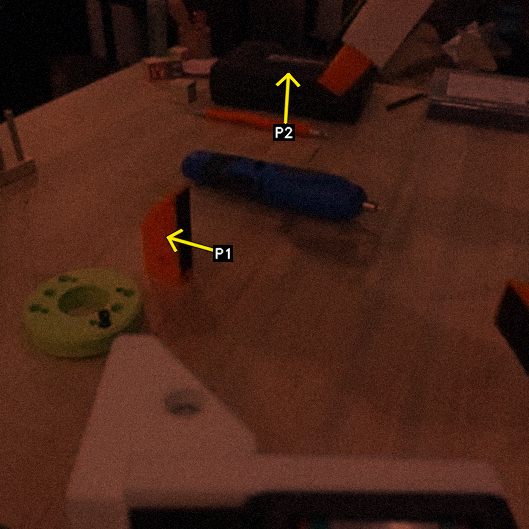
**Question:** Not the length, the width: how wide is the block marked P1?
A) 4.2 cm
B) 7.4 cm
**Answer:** A) 4.2 cm

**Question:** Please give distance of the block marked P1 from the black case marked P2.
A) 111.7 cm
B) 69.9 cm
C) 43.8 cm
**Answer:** C) 43.8 cm

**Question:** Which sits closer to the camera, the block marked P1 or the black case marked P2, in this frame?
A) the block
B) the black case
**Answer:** A) the block

